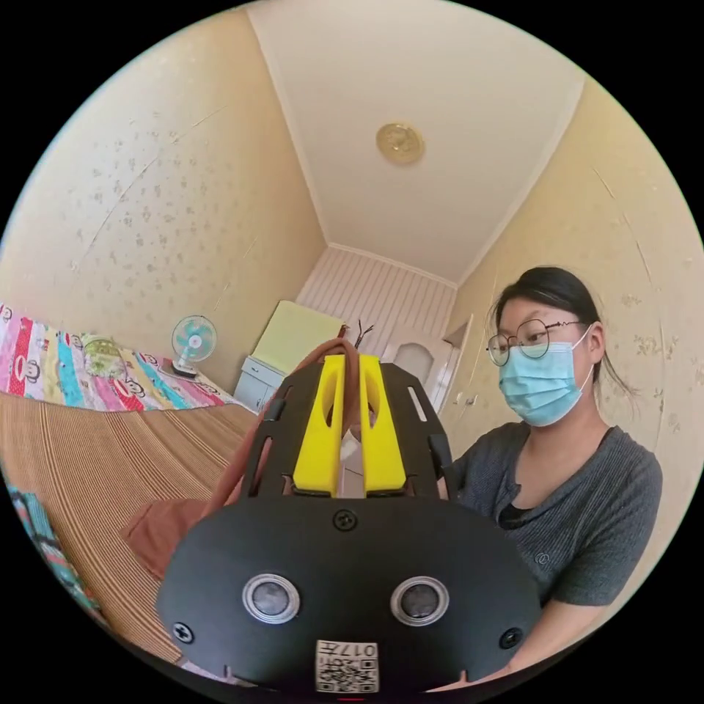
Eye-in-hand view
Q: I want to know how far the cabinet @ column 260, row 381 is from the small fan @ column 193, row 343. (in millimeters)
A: 1205
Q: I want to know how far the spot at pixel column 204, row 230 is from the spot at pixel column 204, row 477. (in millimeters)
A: 1888
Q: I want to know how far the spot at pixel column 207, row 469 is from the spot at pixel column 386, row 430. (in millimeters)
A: 1015
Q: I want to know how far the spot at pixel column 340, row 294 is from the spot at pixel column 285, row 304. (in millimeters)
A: 869
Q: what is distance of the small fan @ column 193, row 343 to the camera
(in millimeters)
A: 1422
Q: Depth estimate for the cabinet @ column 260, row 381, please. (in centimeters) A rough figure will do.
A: 255
